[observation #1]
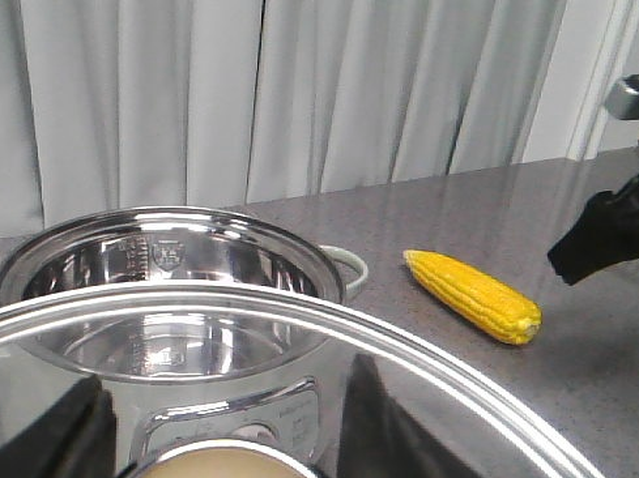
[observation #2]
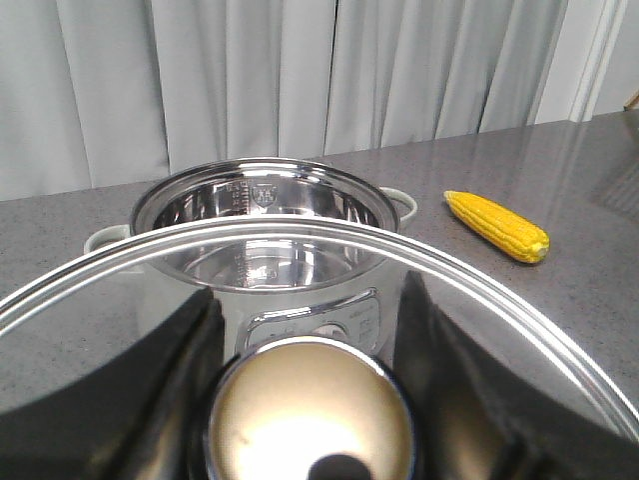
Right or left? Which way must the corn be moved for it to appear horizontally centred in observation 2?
left

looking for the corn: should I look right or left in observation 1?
right

